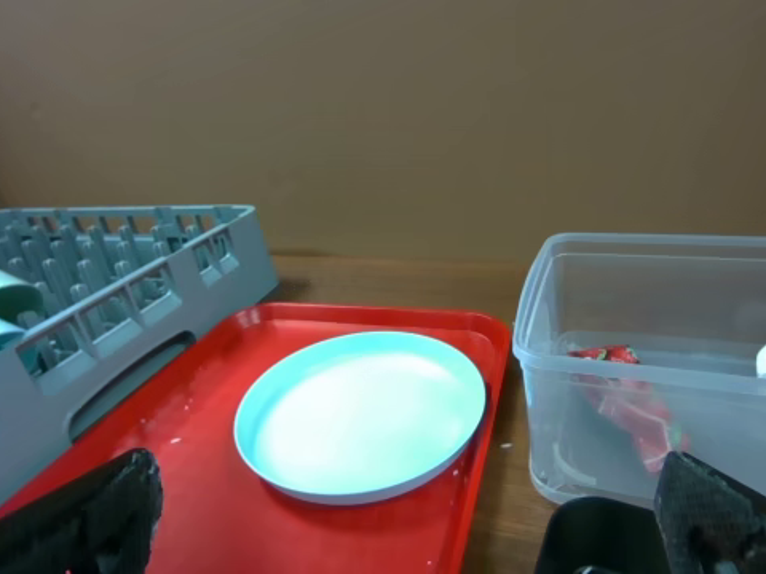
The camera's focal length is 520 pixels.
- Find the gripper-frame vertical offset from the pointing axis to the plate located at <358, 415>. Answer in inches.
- Move 7.2 in down.
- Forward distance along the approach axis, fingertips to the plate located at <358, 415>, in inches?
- The plate located at <358, 415> is 9.7 in ahead.
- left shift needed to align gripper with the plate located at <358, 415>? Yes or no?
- yes
